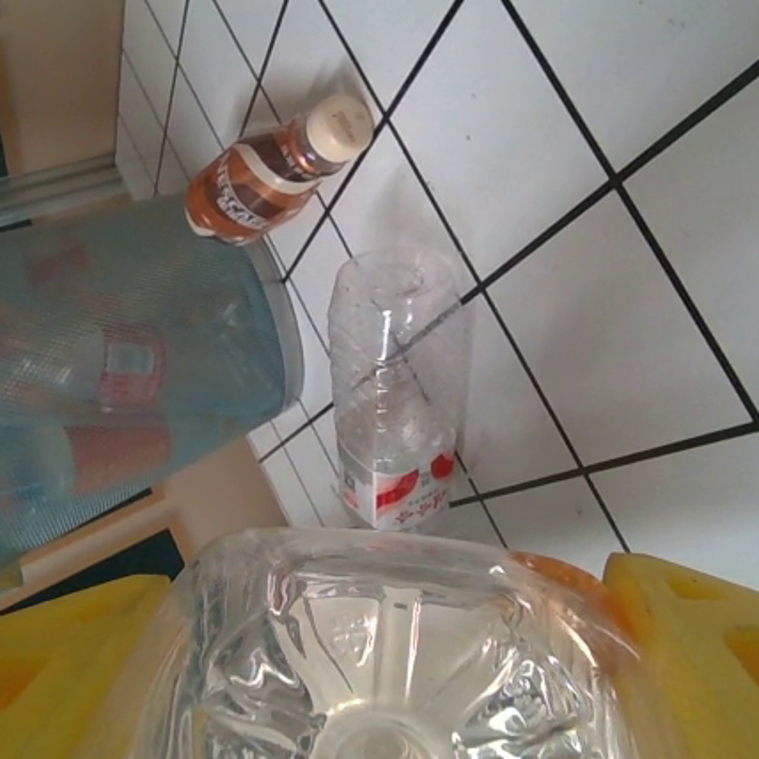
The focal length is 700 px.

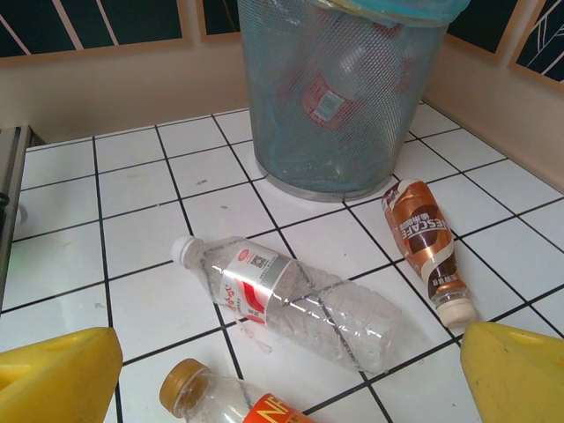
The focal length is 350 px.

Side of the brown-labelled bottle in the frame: right.
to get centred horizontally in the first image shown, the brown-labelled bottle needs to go right.
